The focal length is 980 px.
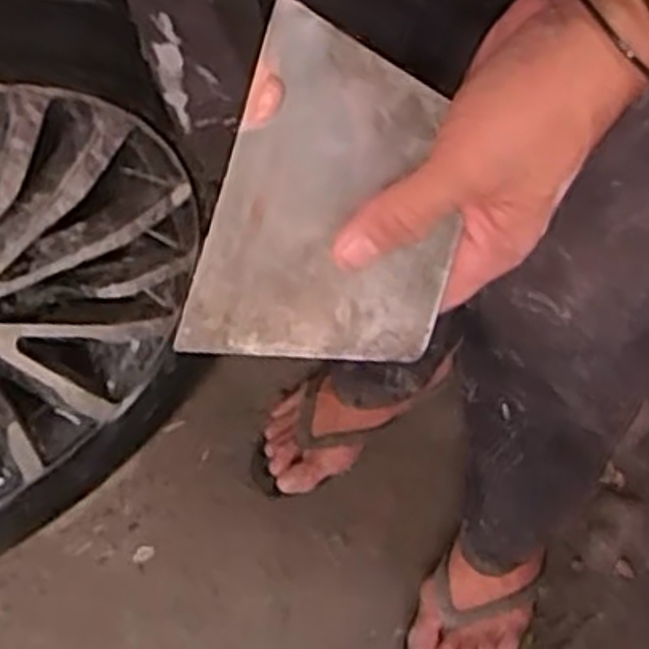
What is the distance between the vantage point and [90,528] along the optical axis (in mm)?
1094

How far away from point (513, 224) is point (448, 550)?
67.3 cm

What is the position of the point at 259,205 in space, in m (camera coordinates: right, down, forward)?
(-0.024, -0.048, 0.406)

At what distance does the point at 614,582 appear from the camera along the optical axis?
93.3cm

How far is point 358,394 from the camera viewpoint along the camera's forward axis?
1.054 meters

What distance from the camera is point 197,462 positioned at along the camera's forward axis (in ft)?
3.676

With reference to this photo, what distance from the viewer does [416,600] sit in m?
0.977

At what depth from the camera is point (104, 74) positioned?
0.775m

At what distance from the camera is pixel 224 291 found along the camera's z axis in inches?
16.10

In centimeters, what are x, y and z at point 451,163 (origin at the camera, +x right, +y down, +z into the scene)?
(4.7, -5.9, 35.9)

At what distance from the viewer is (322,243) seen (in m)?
0.399

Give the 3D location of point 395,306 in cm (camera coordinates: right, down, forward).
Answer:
(3.0, -0.7, 39.5)

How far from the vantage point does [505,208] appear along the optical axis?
1.218ft

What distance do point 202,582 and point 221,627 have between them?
0.175ft
